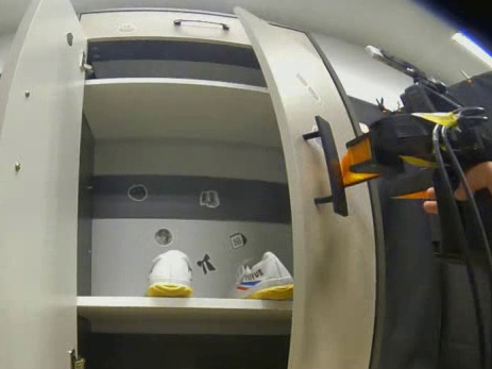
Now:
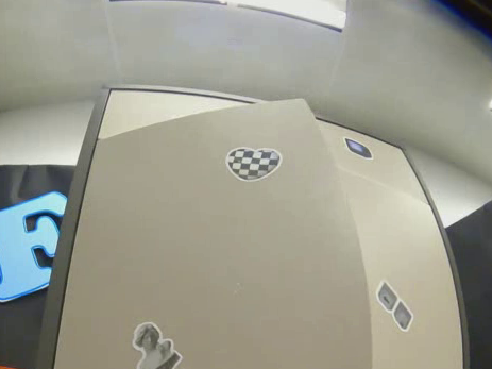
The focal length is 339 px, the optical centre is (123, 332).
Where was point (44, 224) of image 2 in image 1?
hidden
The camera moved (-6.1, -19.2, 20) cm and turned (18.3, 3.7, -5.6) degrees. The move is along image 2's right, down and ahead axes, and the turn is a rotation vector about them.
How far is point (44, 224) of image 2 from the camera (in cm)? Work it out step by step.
Same point in image 1: hidden, so can't triangulate
Depth ≈ 68.2 cm
